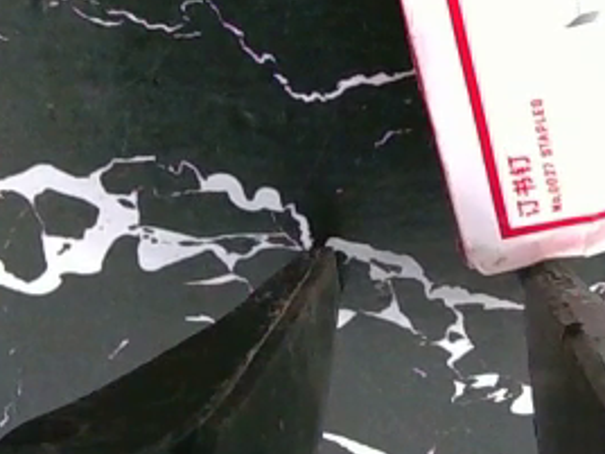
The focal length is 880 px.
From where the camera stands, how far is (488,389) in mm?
164

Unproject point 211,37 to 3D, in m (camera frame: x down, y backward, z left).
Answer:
(-0.029, -0.135, 0.013)

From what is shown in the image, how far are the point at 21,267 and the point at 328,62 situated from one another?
0.222ft

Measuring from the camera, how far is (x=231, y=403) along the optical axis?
8.6 cm

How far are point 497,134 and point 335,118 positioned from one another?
0.028 metres

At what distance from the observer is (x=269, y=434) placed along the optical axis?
0.095m

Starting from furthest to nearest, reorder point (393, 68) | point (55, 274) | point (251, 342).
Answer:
point (55, 274) > point (393, 68) > point (251, 342)

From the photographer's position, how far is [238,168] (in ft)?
0.480

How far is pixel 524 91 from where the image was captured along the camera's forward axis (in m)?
0.119

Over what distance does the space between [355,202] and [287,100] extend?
21 millimetres

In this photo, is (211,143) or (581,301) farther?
(211,143)

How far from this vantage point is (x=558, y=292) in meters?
0.120

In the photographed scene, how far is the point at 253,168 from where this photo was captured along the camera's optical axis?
146 mm

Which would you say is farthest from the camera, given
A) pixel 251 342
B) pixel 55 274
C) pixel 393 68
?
pixel 55 274

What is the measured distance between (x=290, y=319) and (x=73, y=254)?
0.061 m

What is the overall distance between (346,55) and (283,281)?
35mm

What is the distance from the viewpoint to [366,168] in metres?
0.143

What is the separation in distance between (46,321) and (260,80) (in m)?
0.064

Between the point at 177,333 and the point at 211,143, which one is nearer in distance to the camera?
the point at 211,143

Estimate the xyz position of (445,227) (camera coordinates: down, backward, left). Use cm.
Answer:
(0.0, -14.7, -2.4)

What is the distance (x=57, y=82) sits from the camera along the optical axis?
142mm

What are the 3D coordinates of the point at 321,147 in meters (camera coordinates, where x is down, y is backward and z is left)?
(-0.013, -0.142, -0.003)
